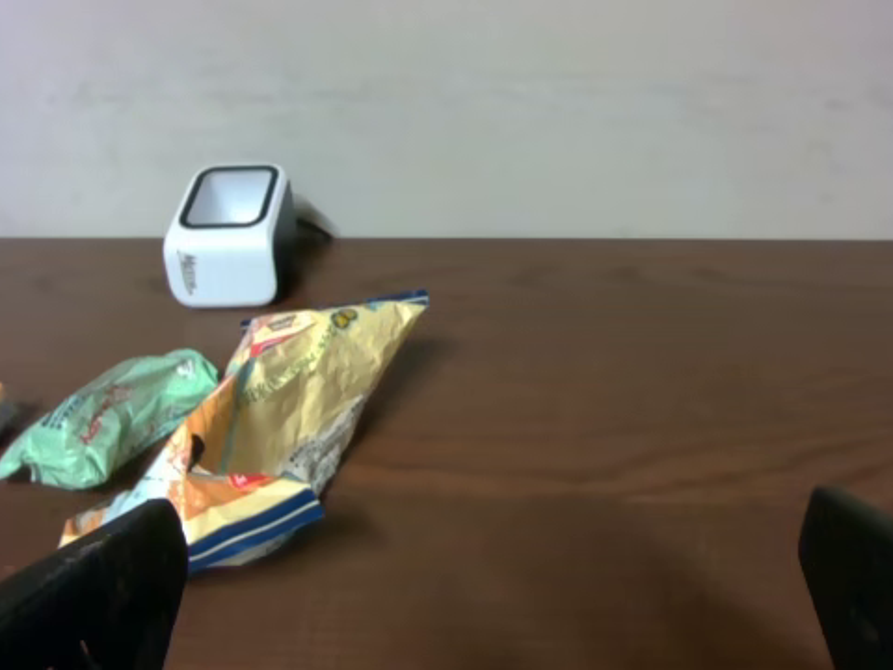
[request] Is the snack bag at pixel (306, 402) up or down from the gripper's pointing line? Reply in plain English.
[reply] You'd move down.
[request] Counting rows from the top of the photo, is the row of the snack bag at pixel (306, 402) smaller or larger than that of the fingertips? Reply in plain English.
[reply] The row number is smaller for the snack bag at pixel (306, 402).
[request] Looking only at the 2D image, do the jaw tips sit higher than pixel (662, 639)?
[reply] Yes.
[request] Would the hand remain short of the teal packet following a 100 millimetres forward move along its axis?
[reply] Yes
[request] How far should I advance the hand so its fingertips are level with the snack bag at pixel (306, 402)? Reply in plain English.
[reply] Still 218 millimetres.
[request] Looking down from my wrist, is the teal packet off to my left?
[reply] Yes
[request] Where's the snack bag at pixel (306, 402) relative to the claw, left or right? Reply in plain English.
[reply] The answer is left.
